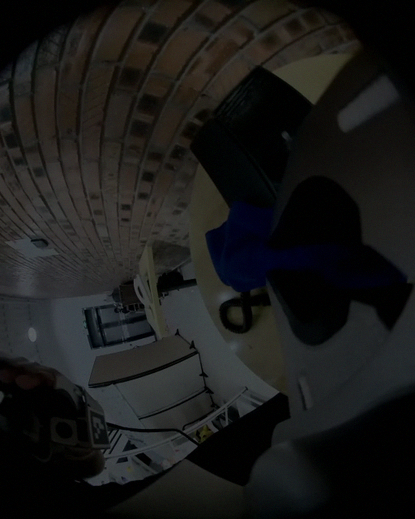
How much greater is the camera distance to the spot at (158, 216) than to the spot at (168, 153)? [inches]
12.0 inches
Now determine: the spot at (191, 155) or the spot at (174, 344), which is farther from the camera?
The spot at (174, 344)
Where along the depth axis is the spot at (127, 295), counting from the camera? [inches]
84.3 inches
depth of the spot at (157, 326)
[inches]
27.9 inches
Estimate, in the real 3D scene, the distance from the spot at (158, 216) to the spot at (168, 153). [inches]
13.6 inches
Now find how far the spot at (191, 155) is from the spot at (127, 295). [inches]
103.0 inches
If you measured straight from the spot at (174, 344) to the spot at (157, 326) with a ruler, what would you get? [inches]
76.4 inches
